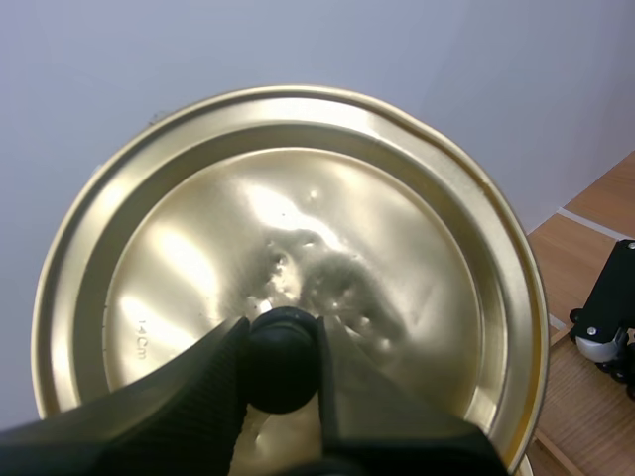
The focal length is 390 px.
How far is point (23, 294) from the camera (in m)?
0.316
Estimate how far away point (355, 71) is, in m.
0.361
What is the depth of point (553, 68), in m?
0.473
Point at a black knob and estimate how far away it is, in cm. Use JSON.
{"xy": [283, 360], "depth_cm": 11.4}
